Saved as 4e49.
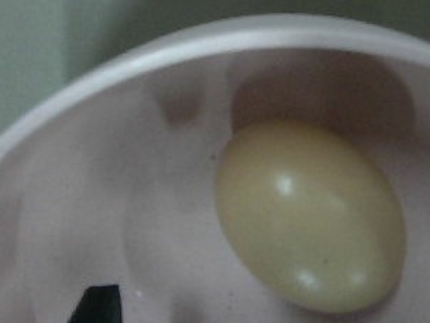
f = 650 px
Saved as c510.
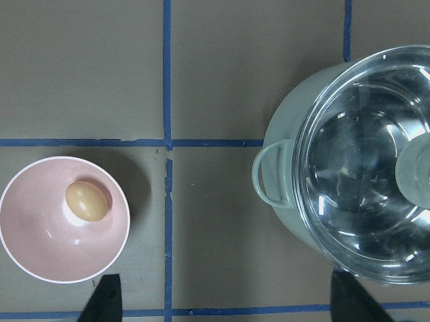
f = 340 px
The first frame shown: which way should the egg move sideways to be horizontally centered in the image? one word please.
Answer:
left
